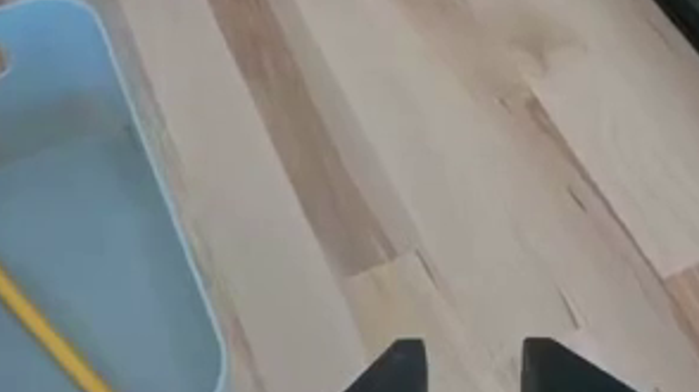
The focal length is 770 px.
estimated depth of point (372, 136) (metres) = 0.38
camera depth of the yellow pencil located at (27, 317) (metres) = 0.33
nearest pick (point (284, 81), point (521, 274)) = point (521, 274)
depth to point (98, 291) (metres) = 0.34
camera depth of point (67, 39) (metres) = 0.33
